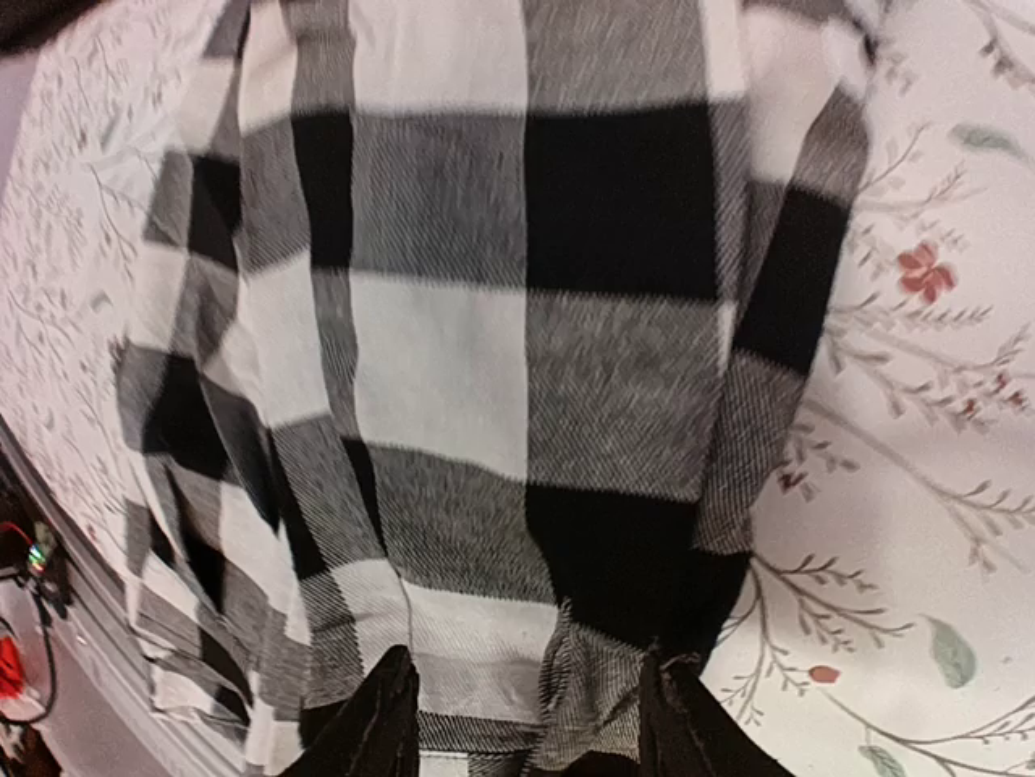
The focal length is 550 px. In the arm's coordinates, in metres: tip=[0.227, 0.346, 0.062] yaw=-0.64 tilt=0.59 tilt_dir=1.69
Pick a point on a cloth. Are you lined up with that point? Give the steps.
Cloth: pixel (487, 267)
Where the gripper would land: (573, 616)
Gap right in the image ≈ -0.013 m
Gap up in the image ≈ 0.076 m
Image right, in the arm's axes = (cos(yaw), sin(yaw)) = (cos(-0.64), sin(-0.64)) = (0.802, -0.597)
Image up, in the arm's axes = (-sin(yaw), cos(yaw)) = (0.597, 0.802)
Move = gap right × image right + gap up × image up = -0.013 × (0.802, -0.597) + 0.076 × (0.597, 0.802) = (0.035, 0.069) m
Target = tip + move = (0.227, 0.346) + (0.035, 0.069) = (0.262, 0.415) m
Length of the move = √(0.035² + 0.069²) = 0.077 m
Lined up (within 0.02 m)? 0.077 ≥ 0.02, so no
